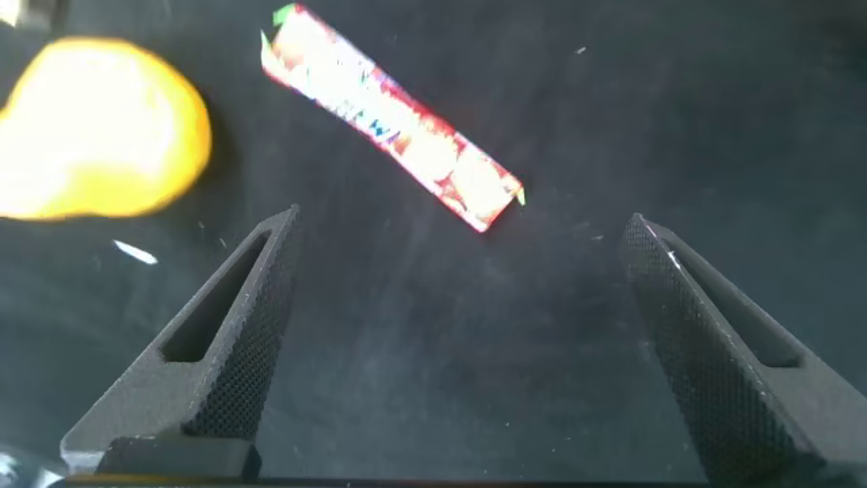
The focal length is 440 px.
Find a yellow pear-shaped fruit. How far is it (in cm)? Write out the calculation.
Location: (98, 129)
Endpoints: (106, 38), (106, 216)
Apparent size = 216 - 38 = 178 px
Real size: about 7.2 cm
Distance from the camera = focal length * real size / apparent size = 440 * 7.2 / 178 = 17.8 cm
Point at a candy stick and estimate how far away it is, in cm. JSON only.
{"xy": [390, 118], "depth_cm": 19.2}
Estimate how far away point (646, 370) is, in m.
0.248
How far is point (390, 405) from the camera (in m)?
0.271
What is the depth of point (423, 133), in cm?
19.4
